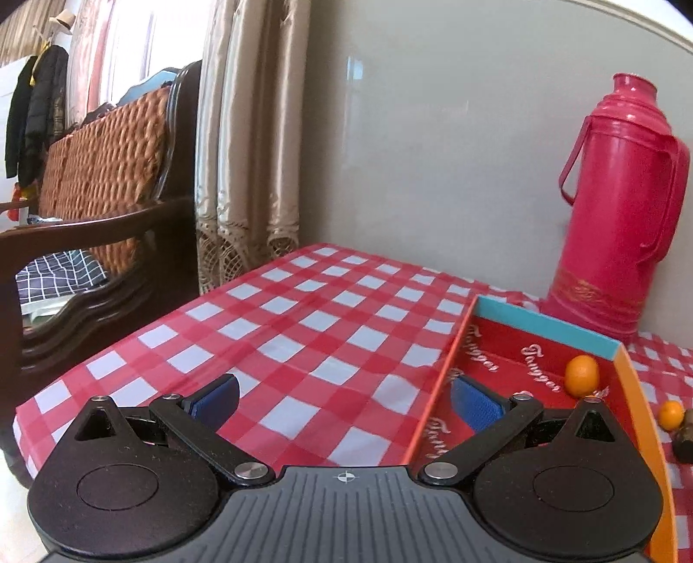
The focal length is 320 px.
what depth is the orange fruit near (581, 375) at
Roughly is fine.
I'd say 231 mm.
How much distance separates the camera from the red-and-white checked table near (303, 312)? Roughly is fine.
I'd estimate 354 mm.
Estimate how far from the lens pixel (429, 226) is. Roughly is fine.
The camera is 534 mm from pixel (429, 226).
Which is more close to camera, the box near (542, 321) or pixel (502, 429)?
Pixel (502, 429) is closer to the camera.
